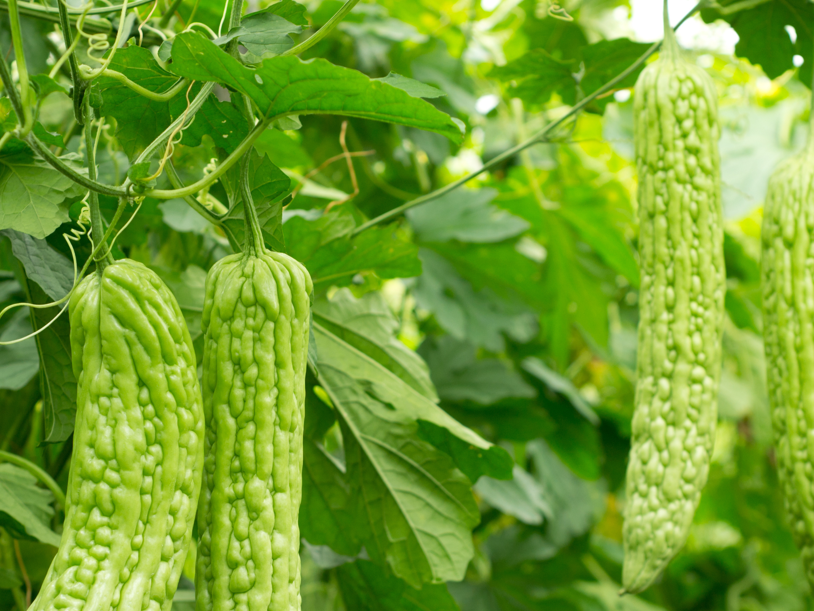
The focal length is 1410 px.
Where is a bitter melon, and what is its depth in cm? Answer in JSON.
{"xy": [253, 533], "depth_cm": 61.9}
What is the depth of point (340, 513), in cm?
87.2
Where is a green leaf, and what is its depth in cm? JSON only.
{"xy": [306, 87], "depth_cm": 61.0}
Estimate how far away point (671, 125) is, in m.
0.80
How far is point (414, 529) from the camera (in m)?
0.83
